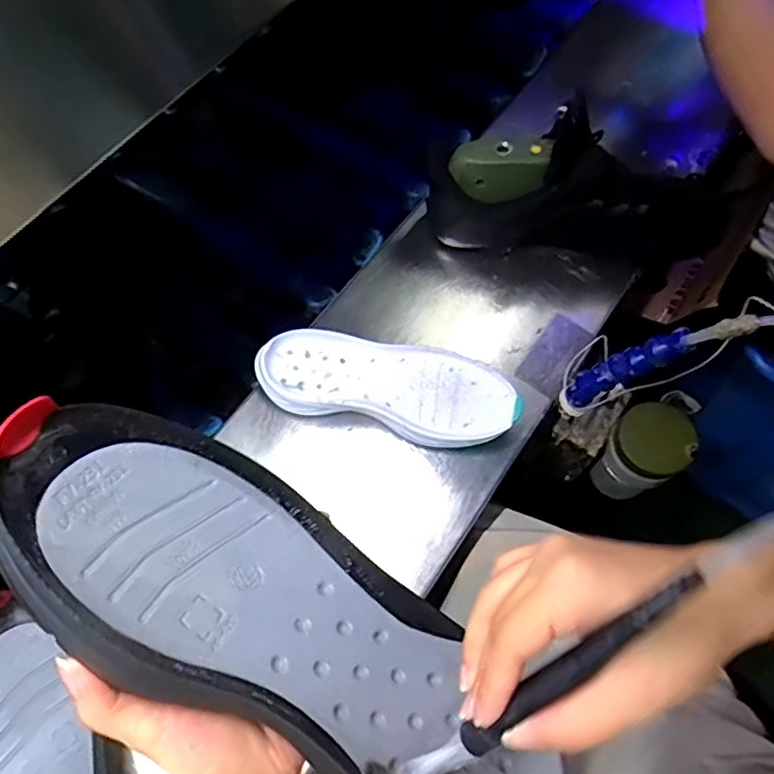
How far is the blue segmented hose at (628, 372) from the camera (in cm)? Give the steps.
Endpoints: (563, 397), (689, 334)
True size: about 11.8 cm
Size in the image = sqrt((689 - 563)^2 + (397 - 334)^2) = 141 px
Focal length: about 600 px
Distance = focal length * true size / size in the image = 600 * 11.8 / 141 = 50.2 cm
